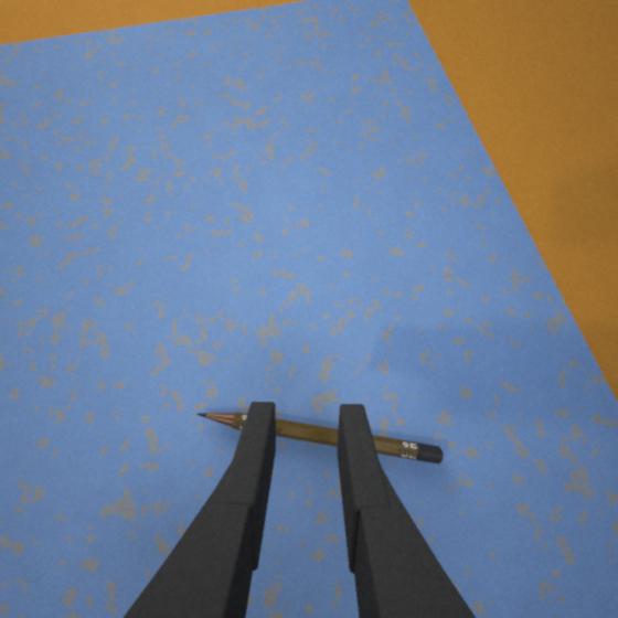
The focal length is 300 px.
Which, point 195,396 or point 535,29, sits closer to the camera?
point 195,396

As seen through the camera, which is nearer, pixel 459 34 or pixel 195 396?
pixel 195 396

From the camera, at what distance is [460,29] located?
0.843ft

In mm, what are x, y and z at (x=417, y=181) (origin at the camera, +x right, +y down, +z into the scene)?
(74, -87, 207)

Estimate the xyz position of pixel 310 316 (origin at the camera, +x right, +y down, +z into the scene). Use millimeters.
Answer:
(1, 4, 177)

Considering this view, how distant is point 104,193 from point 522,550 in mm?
309

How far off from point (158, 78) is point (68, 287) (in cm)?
17.3

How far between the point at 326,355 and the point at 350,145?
15.1cm

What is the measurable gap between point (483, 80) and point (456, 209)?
128 mm

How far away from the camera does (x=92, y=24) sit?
0.831 ft

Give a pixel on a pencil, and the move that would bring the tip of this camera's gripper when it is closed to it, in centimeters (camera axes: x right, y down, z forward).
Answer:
[330,437], offset (1.1, 2.5, 5.3)

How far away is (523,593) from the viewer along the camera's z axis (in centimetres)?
13.9

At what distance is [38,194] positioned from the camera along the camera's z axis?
0.20 metres

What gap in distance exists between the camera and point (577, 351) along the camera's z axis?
0.17 meters

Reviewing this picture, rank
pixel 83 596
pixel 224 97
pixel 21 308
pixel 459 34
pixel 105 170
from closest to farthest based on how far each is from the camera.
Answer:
1. pixel 83 596
2. pixel 21 308
3. pixel 105 170
4. pixel 224 97
5. pixel 459 34

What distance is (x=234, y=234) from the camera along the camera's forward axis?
19.3cm

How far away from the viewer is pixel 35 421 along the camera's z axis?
158 mm

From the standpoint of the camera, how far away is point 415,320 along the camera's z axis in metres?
0.18
